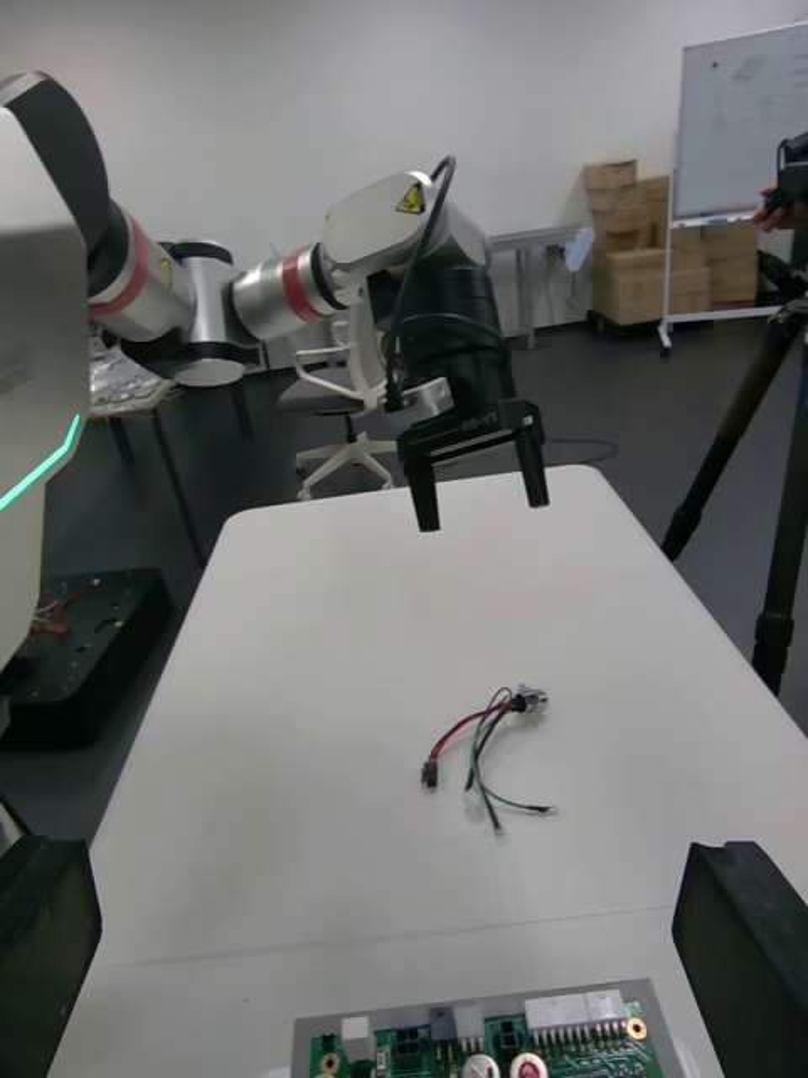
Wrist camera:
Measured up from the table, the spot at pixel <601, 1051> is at one hundred forty-seven millimetres.
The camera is five hundred thirty-two millimetres above the table.
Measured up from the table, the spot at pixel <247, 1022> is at zero millimetres.
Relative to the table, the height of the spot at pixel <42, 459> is four hundred forty-three millimetres.
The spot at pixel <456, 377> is four hundred five millimetres above the table.
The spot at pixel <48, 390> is four hundred seventy-three millimetres above the table.
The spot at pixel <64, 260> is five hundred twenty-five millimetres above the table.
